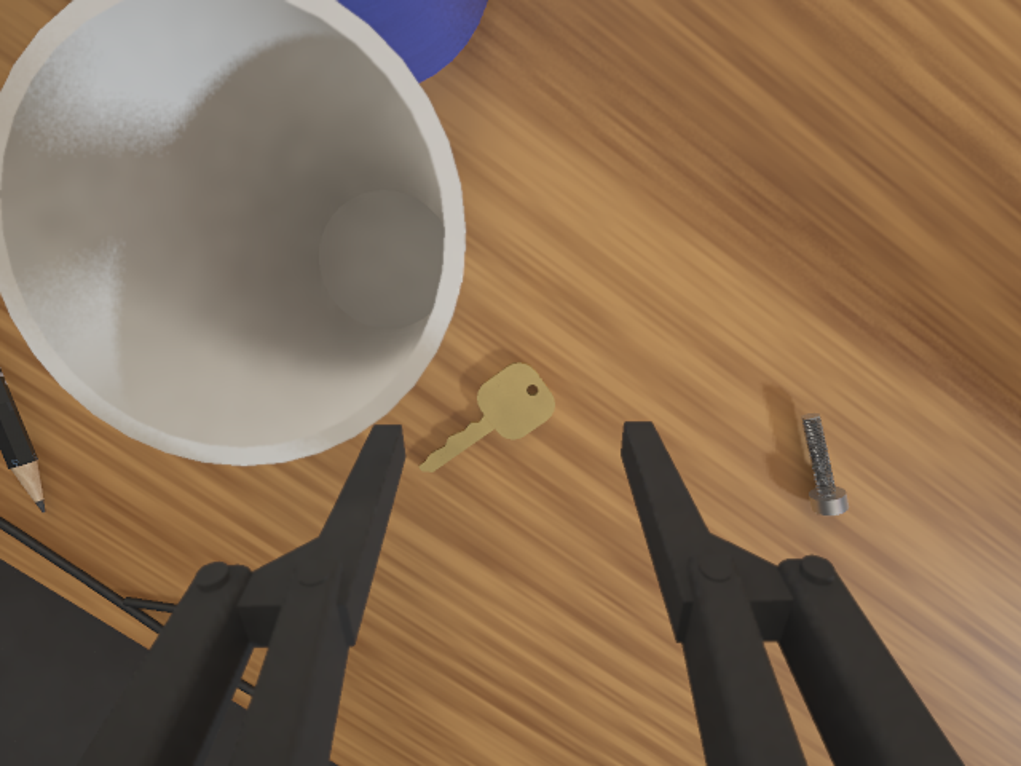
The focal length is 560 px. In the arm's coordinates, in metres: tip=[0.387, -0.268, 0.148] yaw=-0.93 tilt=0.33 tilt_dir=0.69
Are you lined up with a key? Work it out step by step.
Key: at (500, 412)
Where the gripper would land: (515, 387)
Error right in the picture: about -0.006 m
Error up in the picture: about -0.009 m
Picture right, in the arm's axes = (cos(yaw), sin(yaw)) = (cos(-0.93), sin(-0.93)) = (0.598, -0.802)
Picture up, in the arm's axes = (-sin(yaw), cos(yaw)) = (0.802, 0.598)
Move = error right * picture right + error up * picture up = -0.006 * (0.598, -0.802) + (-0.009) * (0.802, 0.598) = (-0.011, -0.001) m
Goal = tip + move = (0.387, -0.268) + (-0.011, -0.001) = (0.376, -0.269) m
Distance to move = sqrt((-0.011)^2 + (-0.001)^2) = 0.011 m
Lined up (within 0.02 m)? 0.011 < 0.02, so yes
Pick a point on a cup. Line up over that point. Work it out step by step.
Cup: at (227, 222)
Where the gripper would land: (515, 387)
Error right in the picture: about -0.069 m
Error up in the picture: about 0.050 m
Picture right, in the arm's axes = (cos(yaw), sin(yaw)) = (cos(-0.93), sin(-0.93)) = (0.598, -0.802)
Picture up, in the arm's axes = (-sin(yaw), cos(yaw)) = (0.802, 0.598)
Move = error right * picture right + error up * picture up = -0.069 * (0.598, -0.802) + 0.050 * (0.802, 0.598) = (-0.001, 0.085) m
Goal = tip + move = (0.387, -0.268) + (-0.001, 0.085) = (0.386, -0.183) m
Distance to move = sqrt((-0.001)^2 + 0.085^2) = 0.085 m
Lined up before moving (within 0.02 m)? 0.085 >= 0.02, so no
